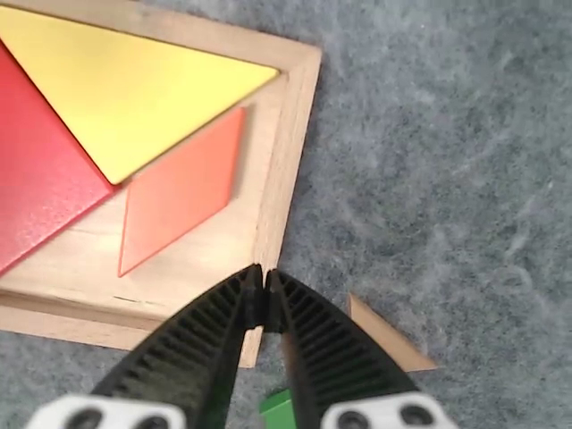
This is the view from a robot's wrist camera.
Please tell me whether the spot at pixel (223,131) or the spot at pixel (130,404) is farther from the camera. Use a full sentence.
Of the spot at pixel (223,131) and the spot at pixel (130,404), the one with the larger depth is the spot at pixel (223,131).

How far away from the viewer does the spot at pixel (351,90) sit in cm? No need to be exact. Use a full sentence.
Relative to the camera, the spot at pixel (351,90) sits at a depth of 15 cm.

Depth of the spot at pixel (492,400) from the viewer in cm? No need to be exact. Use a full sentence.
Measured from the camera, the spot at pixel (492,400) is 18 cm away.

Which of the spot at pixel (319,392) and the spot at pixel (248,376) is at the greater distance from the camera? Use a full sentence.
Between the spot at pixel (319,392) and the spot at pixel (248,376), the greater distance from the camera belongs to the spot at pixel (248,376).

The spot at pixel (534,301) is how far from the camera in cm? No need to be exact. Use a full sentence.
By my estimate, the spot at pixel (534,301) is 17 cm from the camera.

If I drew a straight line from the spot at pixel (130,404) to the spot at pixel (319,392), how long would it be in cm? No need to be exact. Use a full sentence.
The vector from the spot at pixel (130,404) to the spot at pixel (319,392) has a length of 4 cm.

